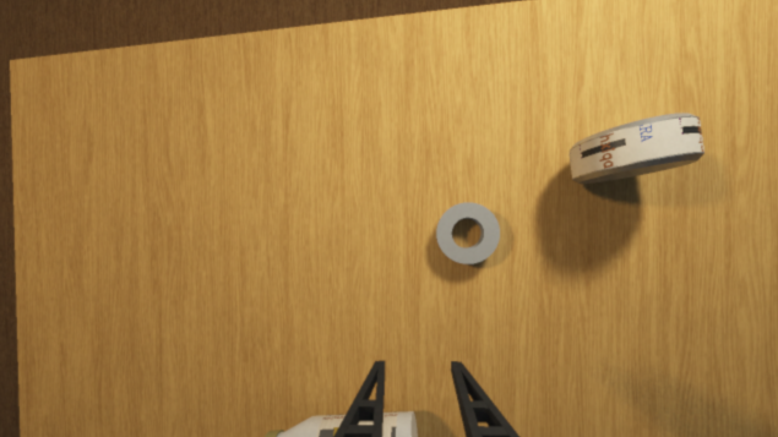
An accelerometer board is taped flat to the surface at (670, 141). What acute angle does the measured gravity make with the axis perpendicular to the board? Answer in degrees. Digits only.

0

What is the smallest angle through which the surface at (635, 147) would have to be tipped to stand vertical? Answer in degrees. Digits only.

62

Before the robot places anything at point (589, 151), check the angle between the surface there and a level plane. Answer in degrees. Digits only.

68

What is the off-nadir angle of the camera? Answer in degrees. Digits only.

9

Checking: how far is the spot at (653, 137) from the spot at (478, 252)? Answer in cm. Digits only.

15.6

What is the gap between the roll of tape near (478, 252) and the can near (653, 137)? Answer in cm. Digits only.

7.5

